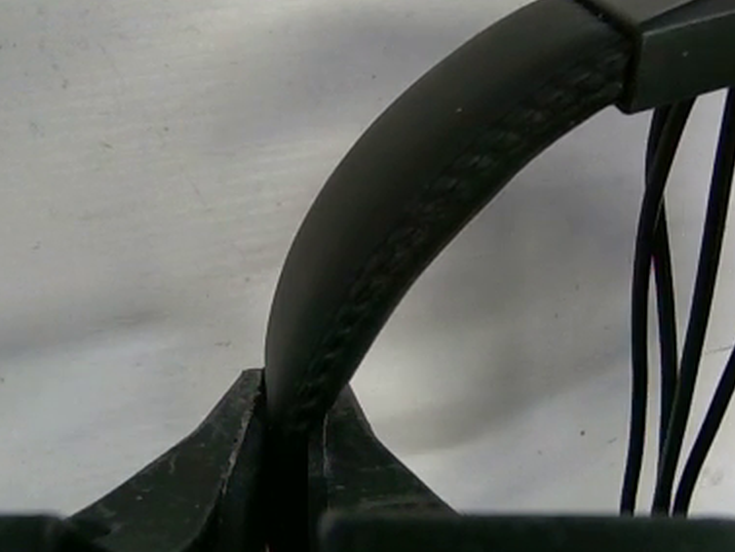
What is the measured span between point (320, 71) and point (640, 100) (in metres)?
0.108

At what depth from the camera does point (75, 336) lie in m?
0.188

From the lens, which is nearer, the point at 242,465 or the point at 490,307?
the point at 242,465

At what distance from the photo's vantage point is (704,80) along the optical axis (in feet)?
0.321

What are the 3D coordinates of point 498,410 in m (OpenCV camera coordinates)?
(0.041, 0.043, 0.246)

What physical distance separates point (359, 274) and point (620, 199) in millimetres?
159

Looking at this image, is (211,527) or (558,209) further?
(558,209)

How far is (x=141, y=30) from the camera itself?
172 mm

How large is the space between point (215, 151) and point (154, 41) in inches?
1.12

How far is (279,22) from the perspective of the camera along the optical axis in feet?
0.598

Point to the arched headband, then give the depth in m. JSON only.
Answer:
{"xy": [437, 162], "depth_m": 0.095}

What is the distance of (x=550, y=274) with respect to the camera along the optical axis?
0.773 feet

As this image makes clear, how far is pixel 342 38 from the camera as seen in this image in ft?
0.620

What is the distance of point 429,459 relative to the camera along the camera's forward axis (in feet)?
0.794

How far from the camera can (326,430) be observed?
0.355 feet

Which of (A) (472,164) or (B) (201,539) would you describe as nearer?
(B) (201,539)

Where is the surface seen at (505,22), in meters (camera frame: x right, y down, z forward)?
(0.019, -0.034, 0.106)

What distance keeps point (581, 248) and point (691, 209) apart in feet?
0.129
